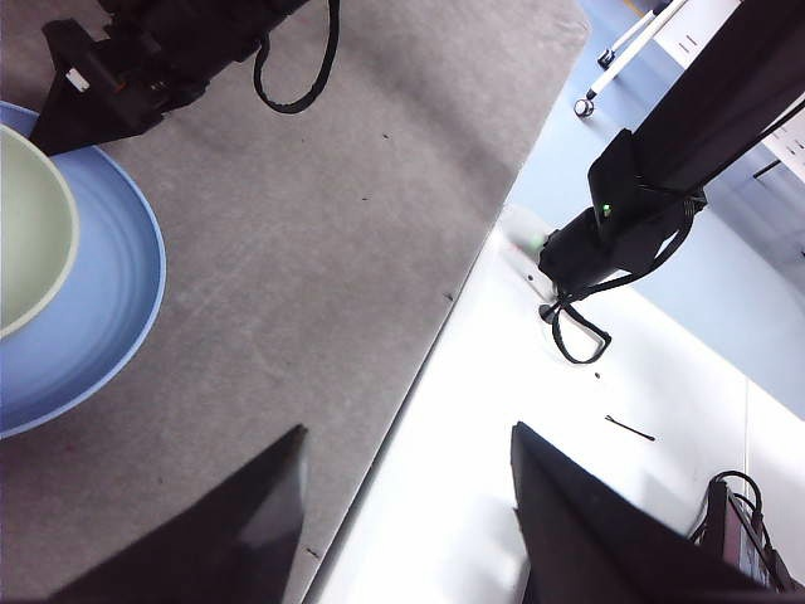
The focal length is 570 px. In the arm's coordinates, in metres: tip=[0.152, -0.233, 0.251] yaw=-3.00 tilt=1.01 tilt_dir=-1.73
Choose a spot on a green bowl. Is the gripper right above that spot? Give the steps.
Green bowl: at (38, 204)
Going straight down, the gripper lands at: (224, 583)
Error right in the image: about -0.135 m
Error up in the image: about 0.168 m
Image right, in the arm's axes = (cos(yaw), sin(yaw)) = (cos(-3.00), sin(-3.00)) = (-0.990, -0.141)
Image up, in the arm's axes = (-sin(yaw), cos(yaw)) = (0.141, -0.990)
Move = error right * image right + error up * image up = -0.135 * (-0.990, -0.141) + 0.168 * (0.141, -0.990) = (0.157, -0.147) m
New position = tip + move = (0.152, -0.233) + (0.157, -0.147) = (0.309, -0.380) m
Length of the move = sqrt(0.157^2 + (-0.147)^2) = 0.215 m
Lined up (within 0.02 m)? 0.215 >= 0.02, so no
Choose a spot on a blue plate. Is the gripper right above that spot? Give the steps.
Blue plate: at (57, 361)
Going straight down, the gripper lands at: (224, 583)
Error right in the image: about -0.106 m
Error up in the image: about 0.098 m
Image right, in the arm's axes = (cos(yaw), sin(yaw)) = (cos(-3.00), sin(-3.00)) = (-0.990, -0.141)
Image up, in the arm's axes = (-sin(yaw), cos(yaw)) = (0.141, -0.990)
Move = error right * image right + error up * image up = -0.106 * (-0.990, -0.141) + 0.098 * (0.141, -0.990) = (0.119, -0.082) m
New position = tip + move = (0.152, -0.233) + (0.119, -0.082) = (0.271, -0.315) m
Length of the move = sqrt(0.119^2 + (-0.082)^2) = 0.145 m
Lined up (within 0.02 m)? 0.145 >= 0.02, so no
